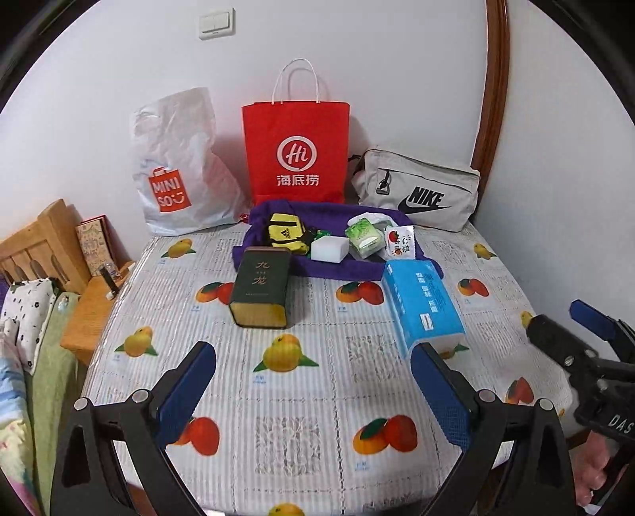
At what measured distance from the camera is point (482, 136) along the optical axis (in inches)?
21.89

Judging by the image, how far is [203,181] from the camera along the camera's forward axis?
42.3 cm

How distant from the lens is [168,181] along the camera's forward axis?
15.65 inches

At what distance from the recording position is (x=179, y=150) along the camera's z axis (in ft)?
1.219

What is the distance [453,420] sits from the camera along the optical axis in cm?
6.6

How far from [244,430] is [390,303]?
0.288 meters

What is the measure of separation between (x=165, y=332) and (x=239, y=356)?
5.49 inches

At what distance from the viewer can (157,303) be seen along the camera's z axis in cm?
37.7

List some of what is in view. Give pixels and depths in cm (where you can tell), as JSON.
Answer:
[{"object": "wooden headboard", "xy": [44, 241]}, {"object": "light switch", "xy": [216, 24]}, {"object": "fruit-patterned counter", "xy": [301, 396], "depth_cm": 28.3}, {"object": "white wall", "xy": [397, 59]}]

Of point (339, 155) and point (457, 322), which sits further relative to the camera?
point (339, 155)

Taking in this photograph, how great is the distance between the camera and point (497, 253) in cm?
64.1

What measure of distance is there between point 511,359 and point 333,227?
0.466 m

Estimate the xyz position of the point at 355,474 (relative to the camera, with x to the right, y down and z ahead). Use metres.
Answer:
(0.049, 0.228, 0.208)

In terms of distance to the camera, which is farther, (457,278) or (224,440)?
(457,278)

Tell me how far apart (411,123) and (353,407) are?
2.309 feet

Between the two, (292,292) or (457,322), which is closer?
(457,322)

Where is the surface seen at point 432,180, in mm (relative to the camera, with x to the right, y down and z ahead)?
(295, -237, 518)

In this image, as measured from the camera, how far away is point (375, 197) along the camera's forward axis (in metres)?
0.559
